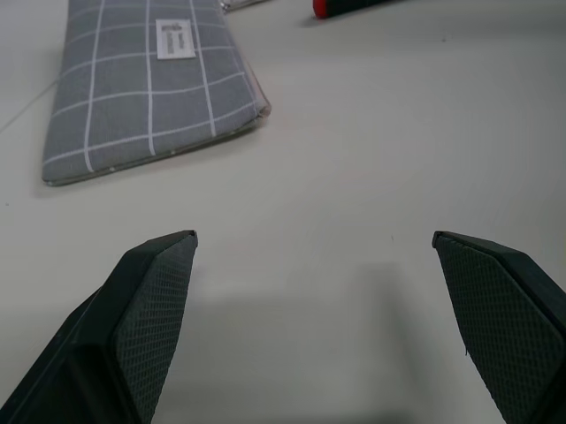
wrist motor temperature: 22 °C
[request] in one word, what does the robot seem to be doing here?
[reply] reaching
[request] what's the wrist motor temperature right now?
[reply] 22 °c
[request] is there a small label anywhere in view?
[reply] yes, there is
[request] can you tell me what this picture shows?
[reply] an open gripper over a pale tabletop, with a flat grey checked fabric item at the upper left and part of a black and red object at the top edge.
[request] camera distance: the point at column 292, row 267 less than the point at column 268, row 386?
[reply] No
